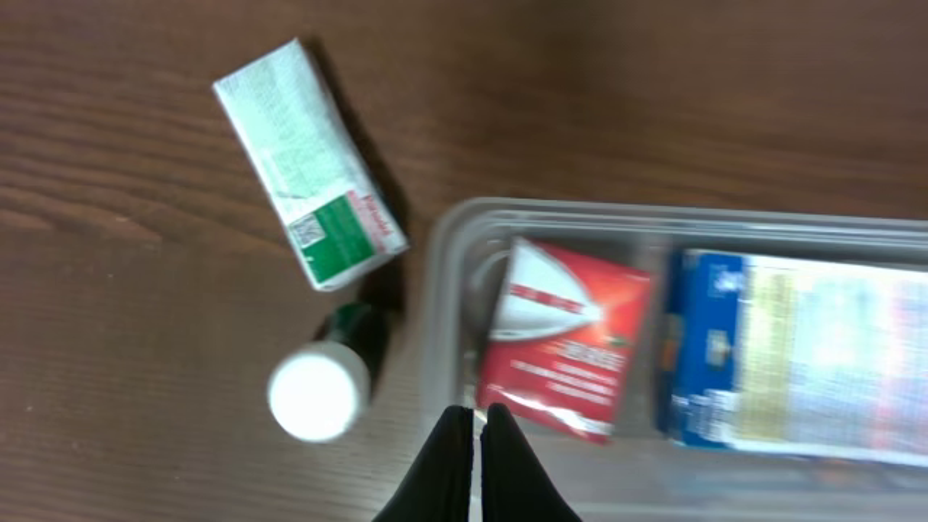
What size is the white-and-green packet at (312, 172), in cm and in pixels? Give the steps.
Actual size ≈ 12.0 cm
Edges: (254, 61), (364, 273)
Size in the image = √((364 − 254)² + (273 − 61)²) = 239 px
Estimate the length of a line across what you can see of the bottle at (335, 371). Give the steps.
Actual size ≈ 2.9 cm
Edges: (307, 344), (368, 404)
Size in the image = √((368 − 307)² + (404 − 344)²) = 86 px
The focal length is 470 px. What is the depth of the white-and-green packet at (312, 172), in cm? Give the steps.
Distance = focal length × actual size ÷ size in the image = 470 × 12.0 ÷ 239 = 23.6 cm
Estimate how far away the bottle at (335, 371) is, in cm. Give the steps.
Distance = focal length × actual size ÷ size in the image = 470 × 2.9 ÷ 86 = 15.8 cm
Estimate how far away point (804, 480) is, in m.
0.27
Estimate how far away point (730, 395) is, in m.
0.24
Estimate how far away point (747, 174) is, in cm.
26.8
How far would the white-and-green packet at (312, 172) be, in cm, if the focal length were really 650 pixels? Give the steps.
Distance = focal length × actual size ÷ size in the image = 650 × 12.0 ÷ 239 = 32.6 cm
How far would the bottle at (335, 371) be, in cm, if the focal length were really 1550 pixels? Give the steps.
Distance = focal length × actual size ÷ size in the image = 1550 × 2.9 ÷ 86 = 52.3 cm
